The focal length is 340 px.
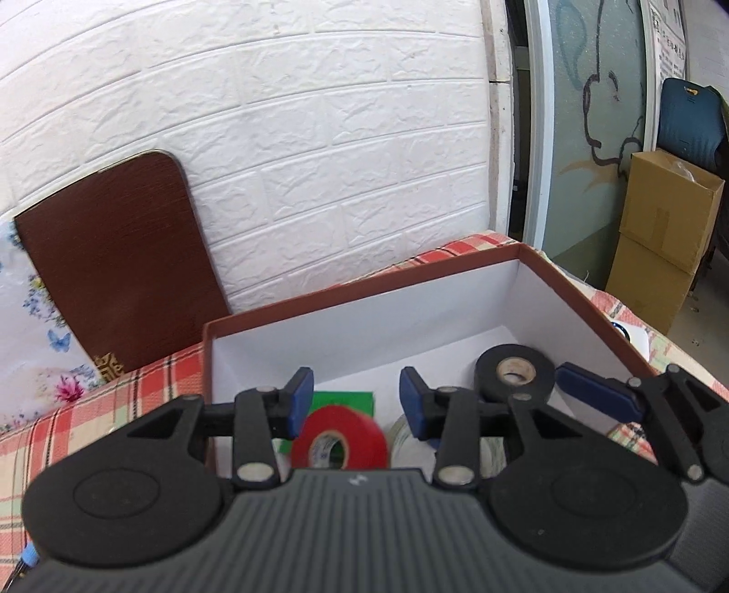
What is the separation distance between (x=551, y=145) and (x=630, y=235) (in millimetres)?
615

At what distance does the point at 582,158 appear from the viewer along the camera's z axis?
2.181 ft

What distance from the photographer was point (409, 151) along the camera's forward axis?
0.461 meters

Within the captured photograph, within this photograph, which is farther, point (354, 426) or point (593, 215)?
point (593, 215)

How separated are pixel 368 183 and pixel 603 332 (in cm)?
35.3

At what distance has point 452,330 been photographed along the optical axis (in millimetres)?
331

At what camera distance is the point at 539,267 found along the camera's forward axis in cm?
27.1

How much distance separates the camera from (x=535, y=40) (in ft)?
1.401

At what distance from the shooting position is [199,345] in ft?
1.279

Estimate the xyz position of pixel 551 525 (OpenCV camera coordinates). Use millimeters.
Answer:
(34, 39, 41)

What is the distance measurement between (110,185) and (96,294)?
0.127m

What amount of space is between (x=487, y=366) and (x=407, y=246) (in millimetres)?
289

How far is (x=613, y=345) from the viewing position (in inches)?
7.88

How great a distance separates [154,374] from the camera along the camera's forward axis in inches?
13.92

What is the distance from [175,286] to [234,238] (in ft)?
0.312

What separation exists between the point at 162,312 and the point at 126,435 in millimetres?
348

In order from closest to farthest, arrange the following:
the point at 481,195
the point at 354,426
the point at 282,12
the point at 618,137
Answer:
the point at 354,426 → the point at 282,12 → the point at 481,195 → the point at 618,137

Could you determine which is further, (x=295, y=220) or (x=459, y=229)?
(x=459, y=229)

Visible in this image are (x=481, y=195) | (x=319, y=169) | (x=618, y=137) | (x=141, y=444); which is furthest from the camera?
(x=618, y=137)

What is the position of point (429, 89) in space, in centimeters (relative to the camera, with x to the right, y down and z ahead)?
(10.9, -29.9, 42.3)

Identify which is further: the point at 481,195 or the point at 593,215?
the point at 593,215

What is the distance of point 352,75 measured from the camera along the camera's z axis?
0.367 meters

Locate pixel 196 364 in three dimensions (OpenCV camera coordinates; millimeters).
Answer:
(-183, 80, 359)
